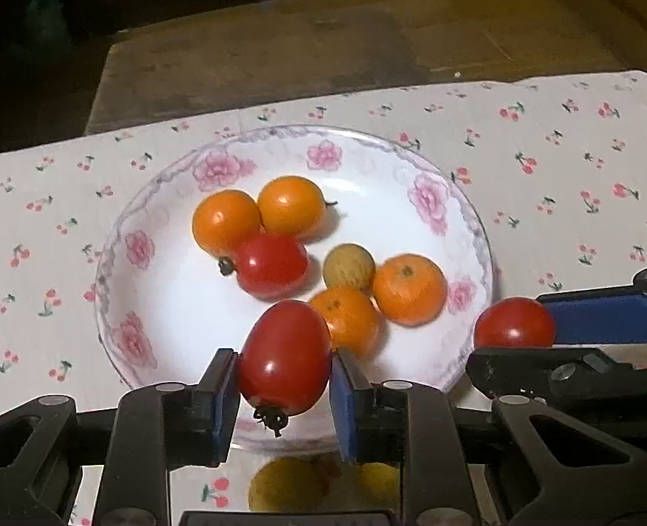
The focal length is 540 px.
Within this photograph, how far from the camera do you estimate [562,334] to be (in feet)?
0.58

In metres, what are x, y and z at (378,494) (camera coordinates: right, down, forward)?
(0.023, 0.095, 0.205)

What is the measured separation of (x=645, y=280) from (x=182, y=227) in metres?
0.22

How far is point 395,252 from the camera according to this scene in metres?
0.28

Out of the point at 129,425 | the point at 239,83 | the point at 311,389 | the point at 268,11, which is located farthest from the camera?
the point at 268,11

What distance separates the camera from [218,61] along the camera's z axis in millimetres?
426

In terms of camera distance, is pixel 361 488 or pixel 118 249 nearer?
pixel 361 488

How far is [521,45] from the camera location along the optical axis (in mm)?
881

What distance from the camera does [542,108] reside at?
0.34m

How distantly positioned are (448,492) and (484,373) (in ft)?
0.34

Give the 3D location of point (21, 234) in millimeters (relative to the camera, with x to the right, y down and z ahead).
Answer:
(-190, -16, 302)

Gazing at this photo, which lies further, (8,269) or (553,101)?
(553,101)

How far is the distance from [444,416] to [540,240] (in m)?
0.22

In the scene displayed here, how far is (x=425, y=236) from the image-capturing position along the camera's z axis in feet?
0.90

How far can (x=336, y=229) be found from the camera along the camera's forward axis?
0.950 ft

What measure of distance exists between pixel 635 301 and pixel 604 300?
0.01 m

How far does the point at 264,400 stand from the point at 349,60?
342 millimetres

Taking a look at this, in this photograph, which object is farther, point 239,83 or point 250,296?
point 239,83

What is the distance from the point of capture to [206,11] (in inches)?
38.15

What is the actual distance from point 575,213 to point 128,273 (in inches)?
9.95

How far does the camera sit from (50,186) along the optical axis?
1.067 feet

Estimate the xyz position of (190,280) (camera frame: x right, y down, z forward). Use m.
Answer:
(-0.068, 0.009, 0.268)

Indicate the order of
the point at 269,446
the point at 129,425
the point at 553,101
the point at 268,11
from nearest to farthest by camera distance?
the point at 129,425
the point at 269,446
the point at 553,101
the point at 268,11
